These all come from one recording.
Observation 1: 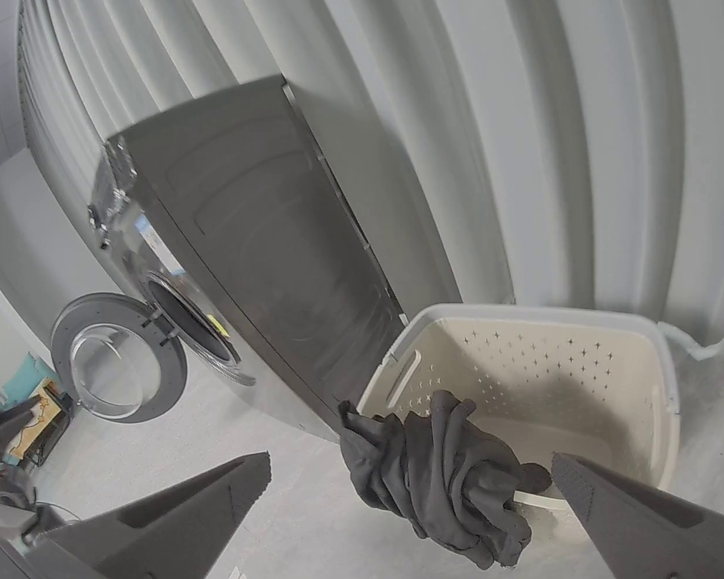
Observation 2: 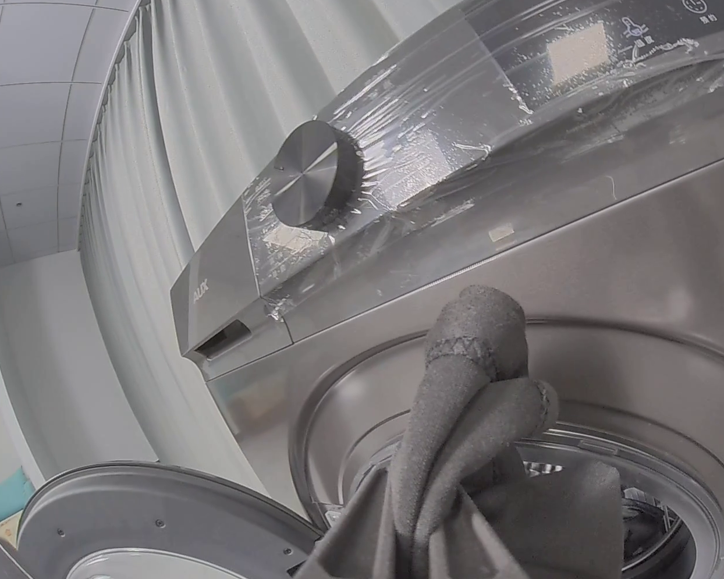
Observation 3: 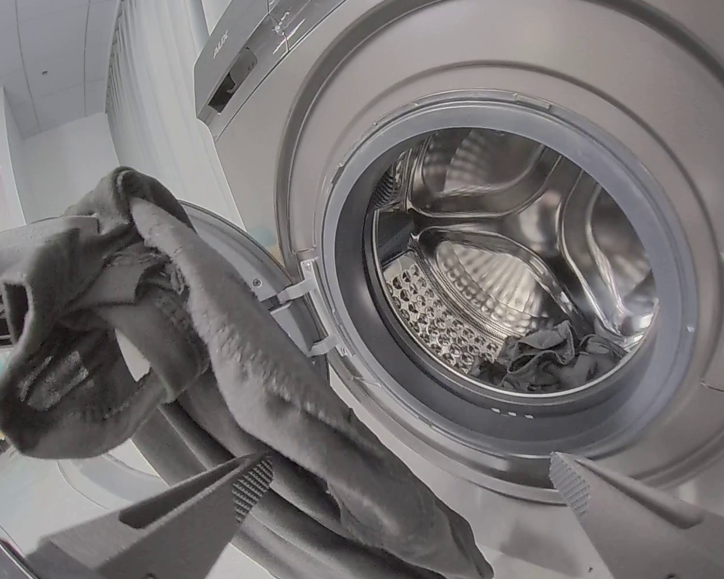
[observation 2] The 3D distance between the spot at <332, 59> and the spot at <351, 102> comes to 0.719 meters.
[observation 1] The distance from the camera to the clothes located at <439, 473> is 0.275 meters.
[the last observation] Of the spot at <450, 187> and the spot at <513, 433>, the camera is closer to the spot at <513, 433>.
